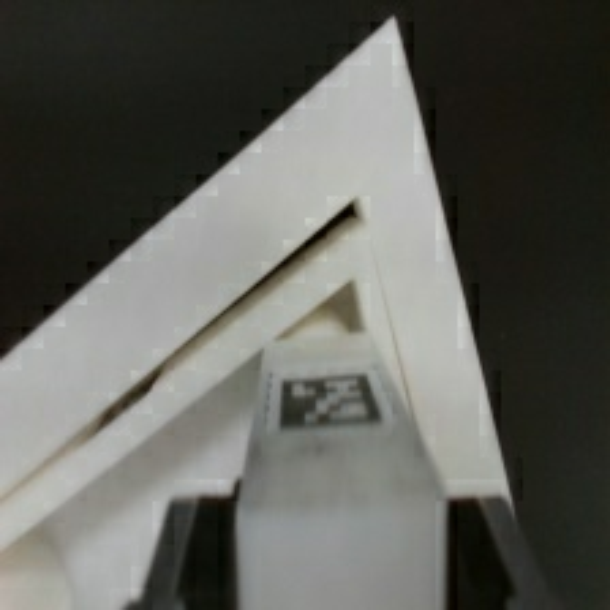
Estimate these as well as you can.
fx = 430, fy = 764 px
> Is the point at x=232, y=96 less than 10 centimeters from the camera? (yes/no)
No
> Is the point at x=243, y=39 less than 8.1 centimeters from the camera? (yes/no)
No
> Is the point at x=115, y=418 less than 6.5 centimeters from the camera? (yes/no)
No
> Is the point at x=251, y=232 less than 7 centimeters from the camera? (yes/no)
No
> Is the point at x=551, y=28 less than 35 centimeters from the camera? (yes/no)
Yes
